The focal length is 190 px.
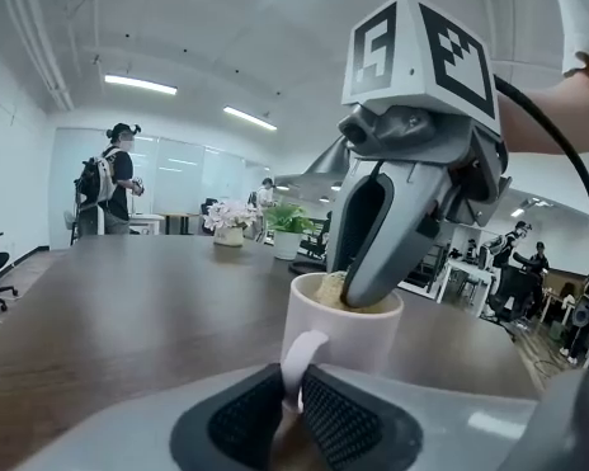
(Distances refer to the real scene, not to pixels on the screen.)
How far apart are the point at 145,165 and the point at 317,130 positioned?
11.855 ft

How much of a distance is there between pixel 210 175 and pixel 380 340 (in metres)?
4.643

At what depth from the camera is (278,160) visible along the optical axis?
4.982m

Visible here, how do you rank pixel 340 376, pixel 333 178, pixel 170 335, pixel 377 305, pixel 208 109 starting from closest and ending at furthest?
pixel 340 376 → pixel 377 305 → pixel 170 335 → pixel 333 178 → pixel 208 109

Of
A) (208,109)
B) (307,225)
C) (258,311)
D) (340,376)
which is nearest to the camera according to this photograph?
(340,376)

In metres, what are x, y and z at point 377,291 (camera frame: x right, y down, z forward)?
(0.053, 0.034, 0.111)

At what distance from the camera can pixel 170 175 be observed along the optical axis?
352.4 cm

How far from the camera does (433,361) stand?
18.3 cm

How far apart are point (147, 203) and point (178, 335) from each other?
4229 millimetres

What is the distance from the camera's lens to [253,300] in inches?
11.68

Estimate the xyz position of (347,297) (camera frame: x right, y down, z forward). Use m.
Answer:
(0.035, 0.041, 0.120)

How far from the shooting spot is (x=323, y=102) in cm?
377.5

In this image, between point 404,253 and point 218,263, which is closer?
point 404,253

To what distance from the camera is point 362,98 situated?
11.1cm

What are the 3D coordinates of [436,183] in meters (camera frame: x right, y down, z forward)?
(0.072, -0.029, 0.088)

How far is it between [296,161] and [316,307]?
16.012 feet

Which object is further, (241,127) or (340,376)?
(241,127)

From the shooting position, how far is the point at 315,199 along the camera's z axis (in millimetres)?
5006

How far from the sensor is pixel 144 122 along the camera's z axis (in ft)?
9.795

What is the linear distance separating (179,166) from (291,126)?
2.718m

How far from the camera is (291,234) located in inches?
25.40

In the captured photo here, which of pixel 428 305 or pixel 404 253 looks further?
pixel 428 305

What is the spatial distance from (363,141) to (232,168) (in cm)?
479.4
